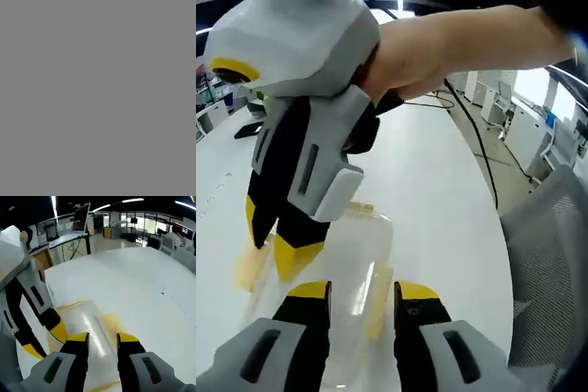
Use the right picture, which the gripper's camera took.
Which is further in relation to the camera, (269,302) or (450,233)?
(450,233)

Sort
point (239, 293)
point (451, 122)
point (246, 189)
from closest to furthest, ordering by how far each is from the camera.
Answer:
point (239, 293) → point (246, 189) → point (451, 122)

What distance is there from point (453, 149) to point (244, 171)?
0.52m

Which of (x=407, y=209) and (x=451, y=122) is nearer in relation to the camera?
(x=407, y=209)

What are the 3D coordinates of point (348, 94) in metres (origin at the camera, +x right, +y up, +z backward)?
(-0.018, 0.046, -0.067)

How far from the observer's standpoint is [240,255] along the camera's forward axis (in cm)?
17.0

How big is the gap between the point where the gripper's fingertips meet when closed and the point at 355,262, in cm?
8.8

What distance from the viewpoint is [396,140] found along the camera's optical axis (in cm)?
40.6

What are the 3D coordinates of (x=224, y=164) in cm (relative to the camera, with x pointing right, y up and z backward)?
(-45.4, 9.6, -30.1)

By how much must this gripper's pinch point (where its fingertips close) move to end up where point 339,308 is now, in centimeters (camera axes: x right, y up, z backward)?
(-3.2, -7.3, -3.9)

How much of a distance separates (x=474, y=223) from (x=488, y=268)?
0.08 metres

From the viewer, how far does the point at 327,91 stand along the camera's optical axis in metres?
0.06

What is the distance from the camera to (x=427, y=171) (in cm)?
33.6

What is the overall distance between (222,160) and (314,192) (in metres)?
0.52

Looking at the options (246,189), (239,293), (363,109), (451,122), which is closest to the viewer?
(363,109)

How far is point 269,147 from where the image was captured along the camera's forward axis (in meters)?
0.09

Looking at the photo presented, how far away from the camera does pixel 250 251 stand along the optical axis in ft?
0.58

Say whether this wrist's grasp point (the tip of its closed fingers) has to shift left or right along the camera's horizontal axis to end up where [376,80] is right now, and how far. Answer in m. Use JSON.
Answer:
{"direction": "right", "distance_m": 0.018}

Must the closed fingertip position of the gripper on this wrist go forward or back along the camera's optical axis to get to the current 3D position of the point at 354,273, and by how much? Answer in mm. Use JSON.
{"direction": "forward", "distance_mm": 72}

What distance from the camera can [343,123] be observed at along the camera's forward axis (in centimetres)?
7.2

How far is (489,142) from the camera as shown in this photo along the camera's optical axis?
8.114 feet

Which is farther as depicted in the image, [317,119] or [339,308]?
[339,308]

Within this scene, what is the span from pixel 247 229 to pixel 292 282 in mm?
128

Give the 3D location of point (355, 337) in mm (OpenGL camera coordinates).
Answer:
(-32, -154, -138)

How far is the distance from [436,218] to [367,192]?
0.12 metres

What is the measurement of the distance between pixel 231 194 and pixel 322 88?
34.8 centimetres

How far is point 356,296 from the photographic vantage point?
173 mm
